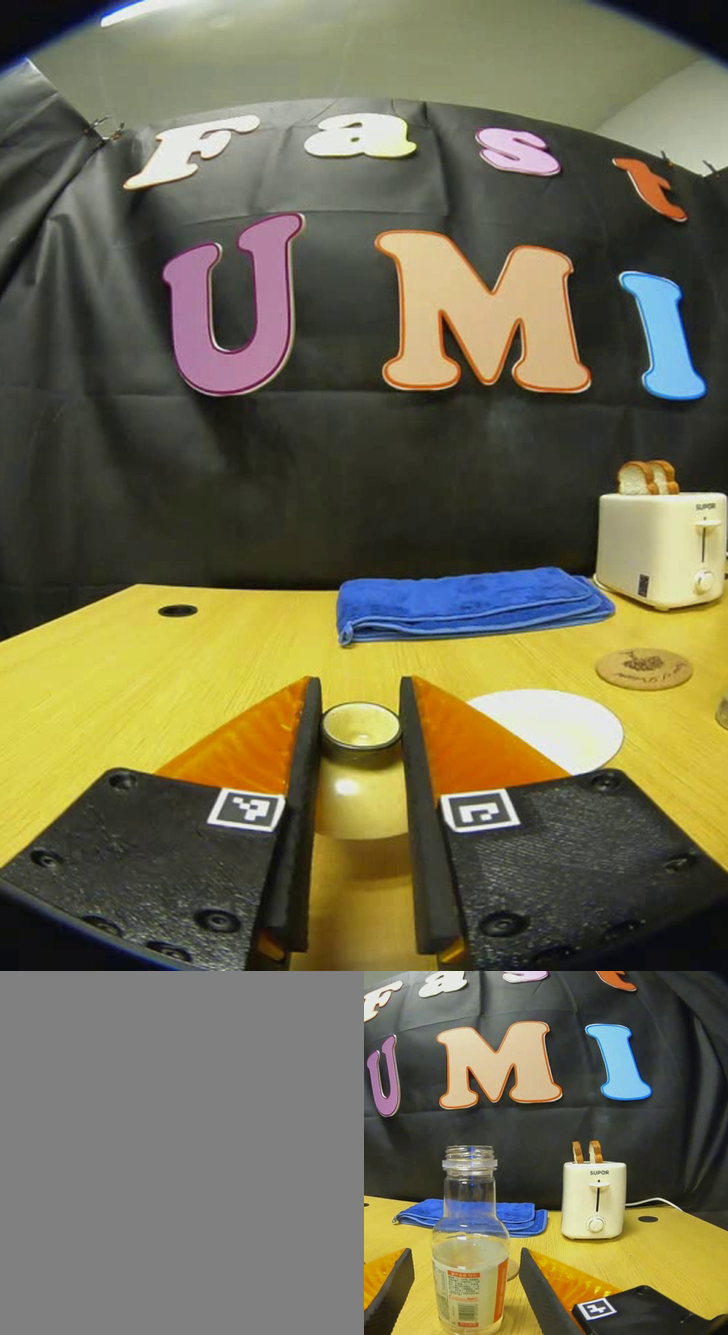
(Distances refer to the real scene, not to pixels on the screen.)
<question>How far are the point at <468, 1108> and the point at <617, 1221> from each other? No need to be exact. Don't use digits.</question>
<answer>fifty-two centimetres</answer>
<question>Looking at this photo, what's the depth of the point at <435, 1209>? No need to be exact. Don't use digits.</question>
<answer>fifty-one centimetres</answer>
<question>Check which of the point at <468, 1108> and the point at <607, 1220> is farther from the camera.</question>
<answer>the point at <468, 1108></answer>
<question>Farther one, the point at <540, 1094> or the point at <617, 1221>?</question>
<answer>the point at <540, 1094></answer>
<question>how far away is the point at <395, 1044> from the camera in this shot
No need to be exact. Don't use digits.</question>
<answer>sixty-two centimetres</answer>
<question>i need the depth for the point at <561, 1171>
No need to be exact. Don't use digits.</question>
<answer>sixty-two centimetres</answer>
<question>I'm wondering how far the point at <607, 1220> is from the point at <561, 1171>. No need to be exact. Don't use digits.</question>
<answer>twenty-six centimetres</answer>
